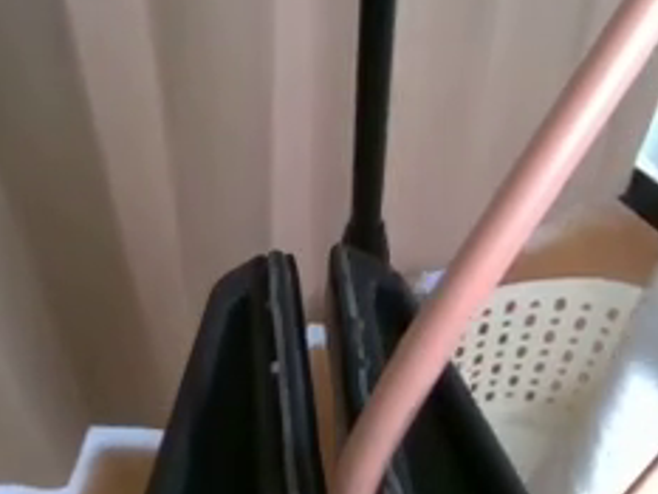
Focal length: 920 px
Q1. For this image, determine the depth of the spot at <43, 100>. (in millimeters) Just the number.
A1. 978

Q2. quick q: the spot at <190, 80> under 450 mm from the cam?
A2. nope

Q3. Which one is more in the foreground, the spot at <151, 108> or the spot at <252, 238>?
A3. spot at <151, 108>

Q4. Determine the distance from the spot at <199, 269> to the spot at <151, 108>. (in millimeters) Just the number.
A4. 298

Q5. What distance separates the spot at <88, 190> from the camera? (in millimeters) Just the number.
A5. 1074

